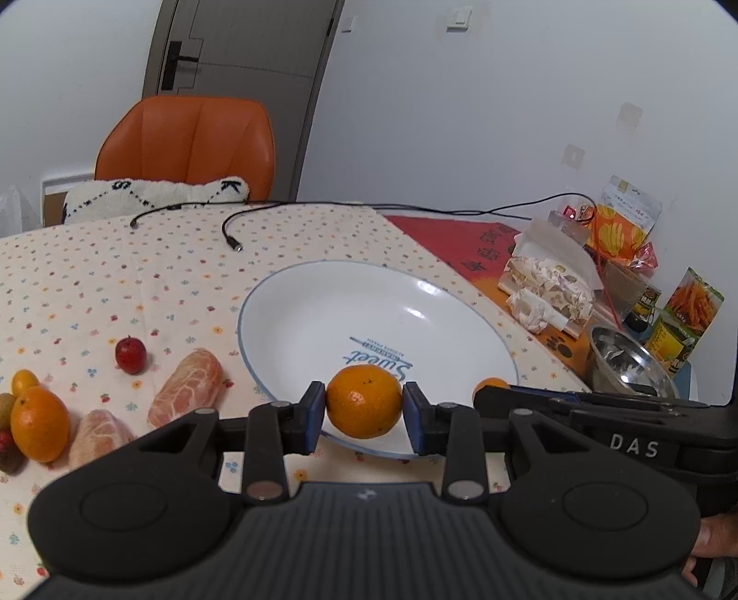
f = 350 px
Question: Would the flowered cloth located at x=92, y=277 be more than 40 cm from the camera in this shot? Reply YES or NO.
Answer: NO

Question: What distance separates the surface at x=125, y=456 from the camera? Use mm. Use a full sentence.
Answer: In this image, the depth of the surface at x=125, y=456 is roughly 60 mm.

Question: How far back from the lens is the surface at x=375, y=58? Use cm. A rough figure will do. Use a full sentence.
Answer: The distance between the lens and the surface at x=375, y=58 is 118 cm.

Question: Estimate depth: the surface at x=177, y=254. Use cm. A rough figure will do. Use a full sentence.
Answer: Measured from the camera, the surface at x=177, y=254 is 33 cm away.

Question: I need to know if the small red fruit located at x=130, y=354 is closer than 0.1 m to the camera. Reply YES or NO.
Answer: NO

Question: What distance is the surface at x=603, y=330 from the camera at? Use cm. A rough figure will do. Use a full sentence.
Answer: The surface at x=603, y=330 has a depth from the camera of 35 cm.

